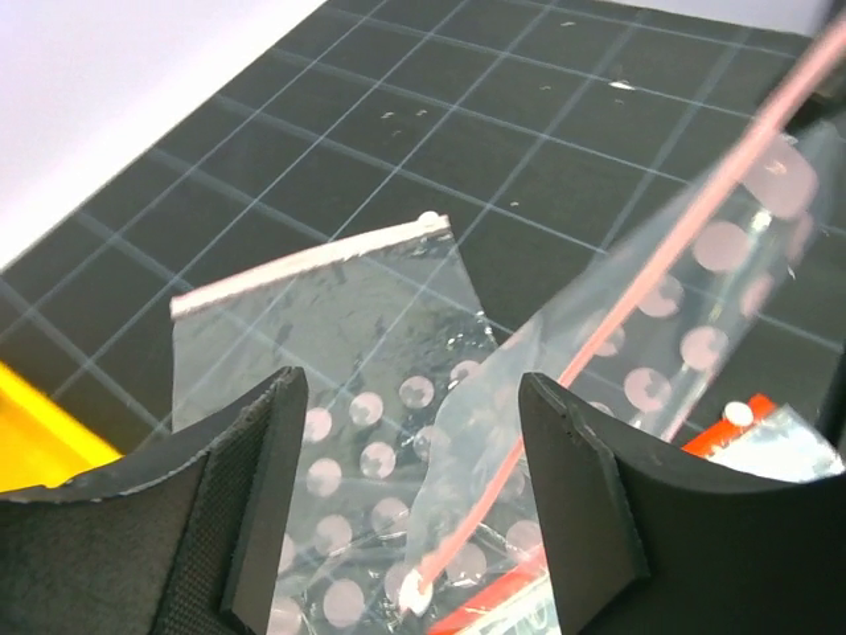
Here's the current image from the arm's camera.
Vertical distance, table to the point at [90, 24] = 4.8 inches
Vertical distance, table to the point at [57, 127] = 2.6 inches
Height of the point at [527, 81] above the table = 0.0 inches
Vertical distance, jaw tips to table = 8.5 inches
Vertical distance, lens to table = 13.8 inches
